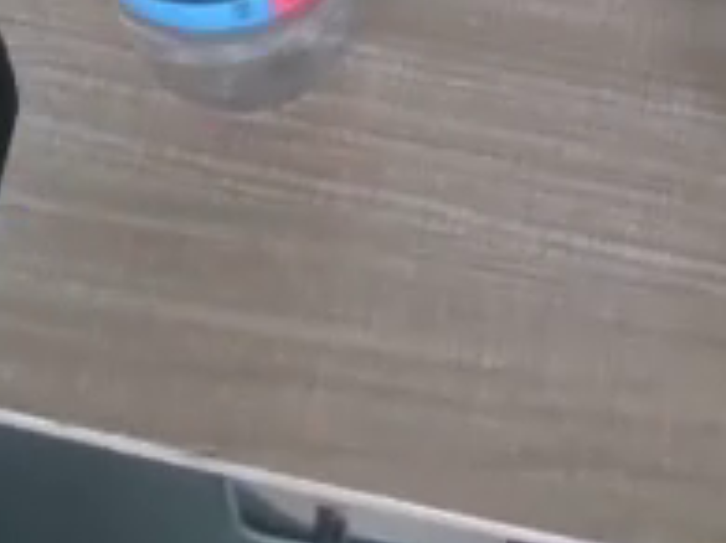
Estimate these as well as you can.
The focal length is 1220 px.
The distance from the camera to point (441, 466) is 26.2 cm.
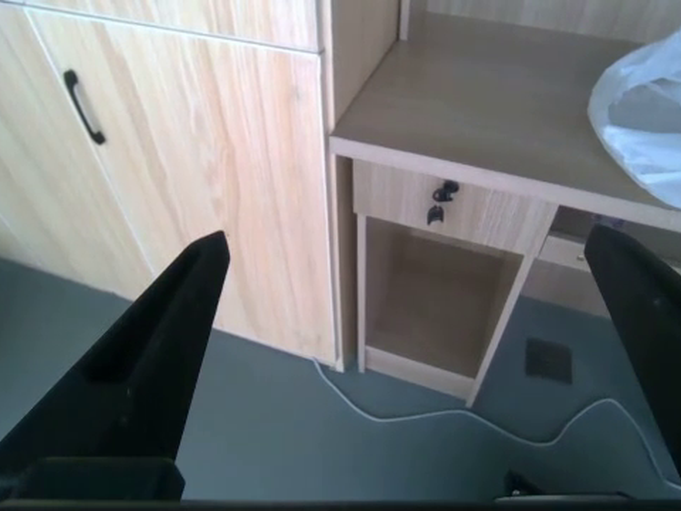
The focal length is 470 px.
The distance from the camera to point (237, 284) is 95.3 cm.
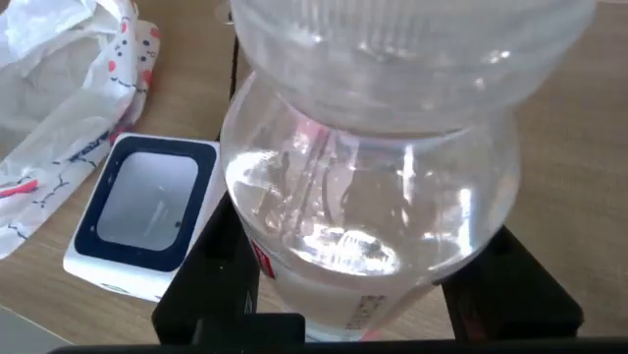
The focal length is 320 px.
The distance from the camera to point (137, 162) is 22.2 cm.
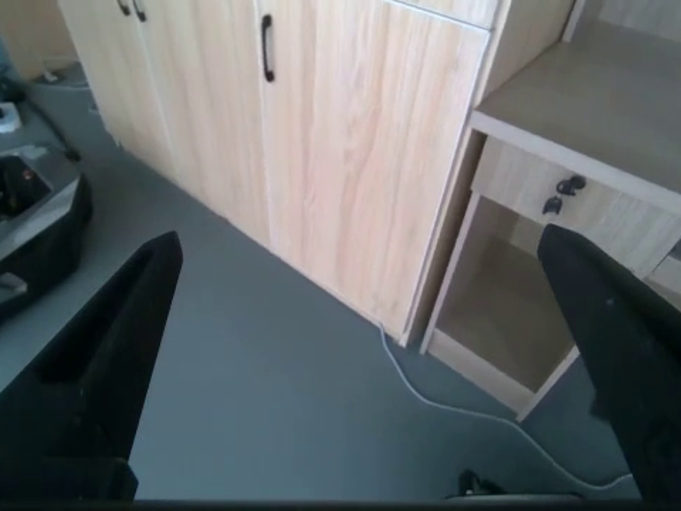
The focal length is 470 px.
The distance from the camera to point (375, 375) is 111.9 cm.
